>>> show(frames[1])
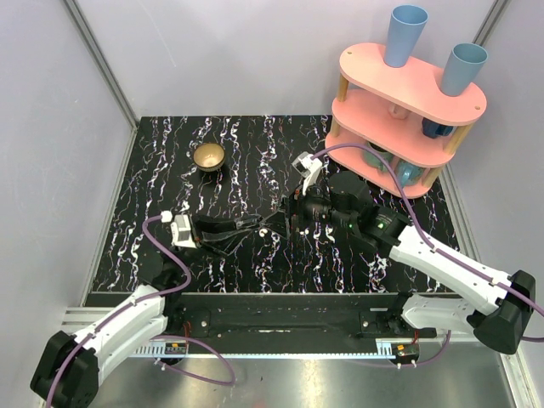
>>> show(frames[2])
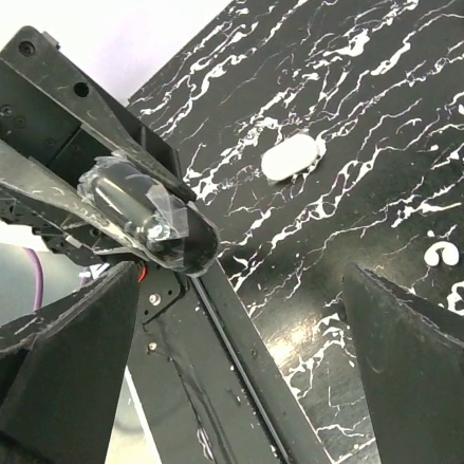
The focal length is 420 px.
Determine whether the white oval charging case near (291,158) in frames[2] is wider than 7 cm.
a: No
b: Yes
a
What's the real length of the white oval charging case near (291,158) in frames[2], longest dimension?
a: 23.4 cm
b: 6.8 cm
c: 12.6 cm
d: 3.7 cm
b
